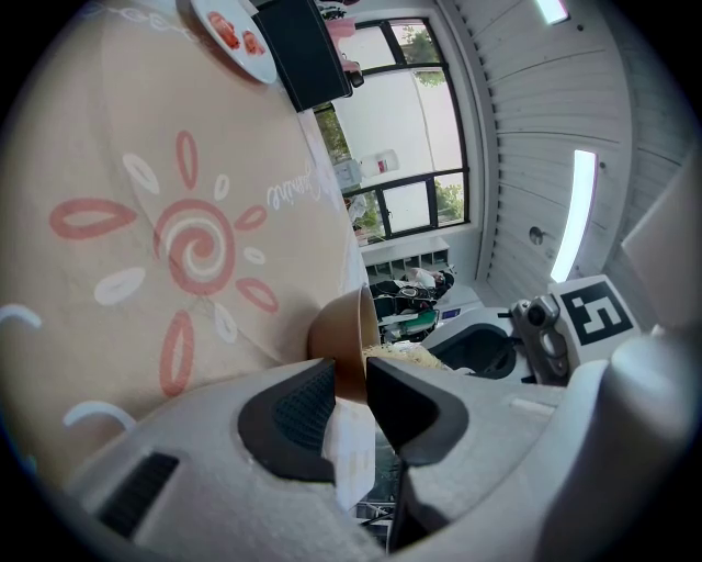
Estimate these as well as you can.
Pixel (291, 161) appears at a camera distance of 0.17 meters.
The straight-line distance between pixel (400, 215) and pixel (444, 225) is 0.89 meters.
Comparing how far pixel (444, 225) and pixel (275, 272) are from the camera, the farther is pixel (444, 225).
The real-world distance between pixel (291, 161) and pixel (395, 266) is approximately 2.65 meters.
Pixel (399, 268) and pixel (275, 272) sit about 2.73 meters from each other.
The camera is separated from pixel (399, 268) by 2.70 meters.
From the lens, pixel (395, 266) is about 2.69 meters away.
